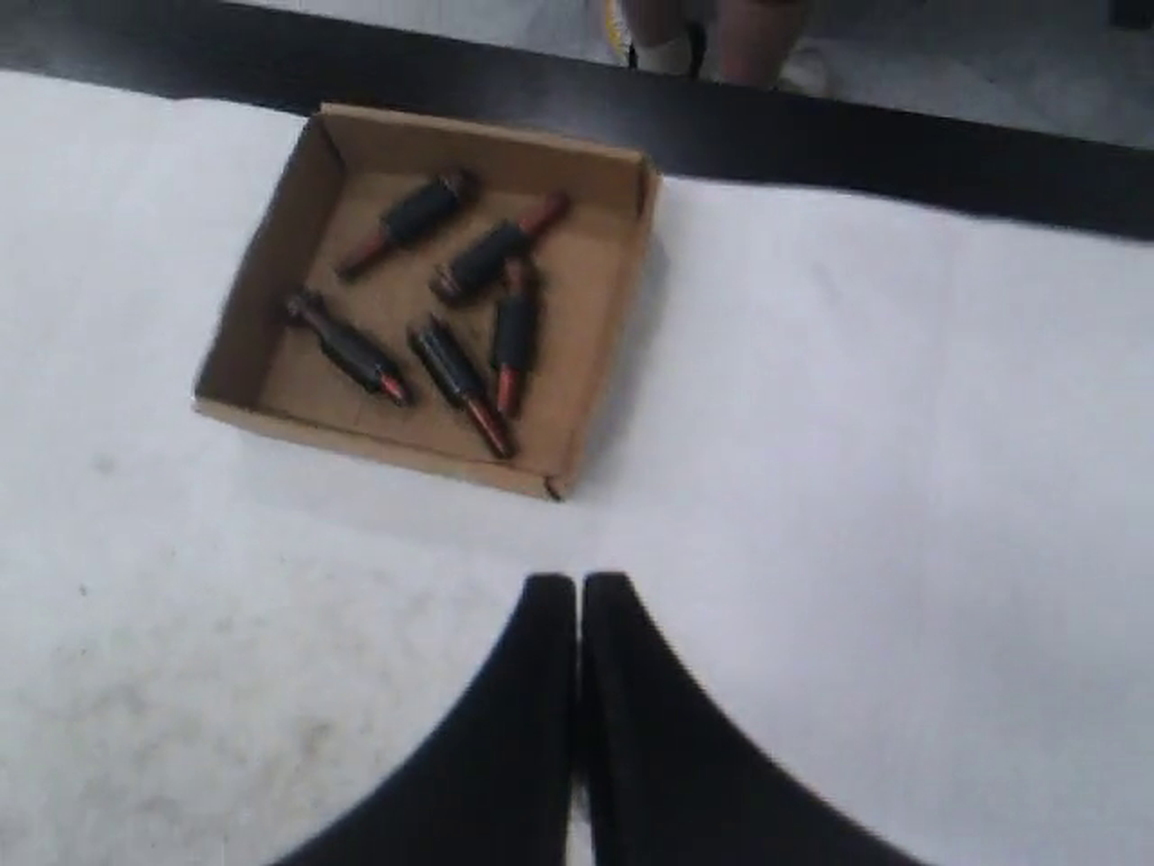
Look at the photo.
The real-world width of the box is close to 17.5 cm.
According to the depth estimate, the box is 34.9 cm from the camera.
